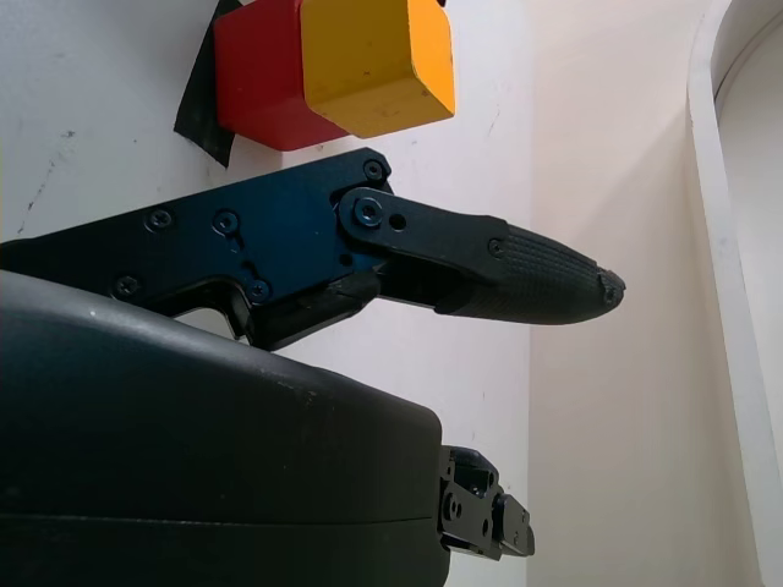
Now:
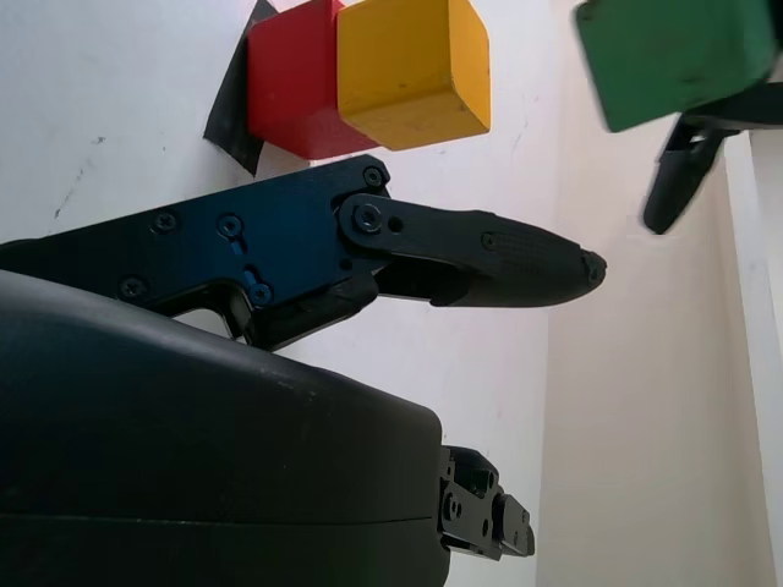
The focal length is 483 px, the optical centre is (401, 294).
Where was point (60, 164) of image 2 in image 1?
[31, 159]
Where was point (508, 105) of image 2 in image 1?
[480, 93]
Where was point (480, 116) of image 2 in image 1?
[443, 101]
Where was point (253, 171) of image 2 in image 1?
[226, 164]
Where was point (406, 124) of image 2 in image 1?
[373, 110]
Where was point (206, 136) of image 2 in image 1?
[176, 129]
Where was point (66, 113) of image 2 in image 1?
[35, 108]
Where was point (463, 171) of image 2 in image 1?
[436, 159]
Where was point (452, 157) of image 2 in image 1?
[425, 145]
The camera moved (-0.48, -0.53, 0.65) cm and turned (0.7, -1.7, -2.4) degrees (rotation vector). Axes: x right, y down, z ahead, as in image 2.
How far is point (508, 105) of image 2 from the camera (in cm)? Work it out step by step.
Same point in image 1: (480, 93)
Lens distortion: small
Without the rotation = (480, 93) rotated by (-0.7, 1.7, 2.4) degrees = (503, 103)
Parallax in x = 503 - 508 = -5 px, too small to triangulate
Estimated depth: about 48.8 cm
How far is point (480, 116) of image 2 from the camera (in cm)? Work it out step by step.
Same point in image 1: (443, 101)
Lens distortion: small
Without the rotation = (443, 101) rotated by (-0.7, 1.7, 2.4) degrees = (465, 109)
Parallax in x = 465 - 480 = -15 px
Pixels from centre = 465 - 401 = 64 px
Depth = (focal length * move right - pixels from centre * move ahead) / parallax = (483 * (-0.48) - 64 * 0.65) / (-15) = (-231.84 - 41.6) / (-15) = -273.44 / (-15) = 18.2 cm
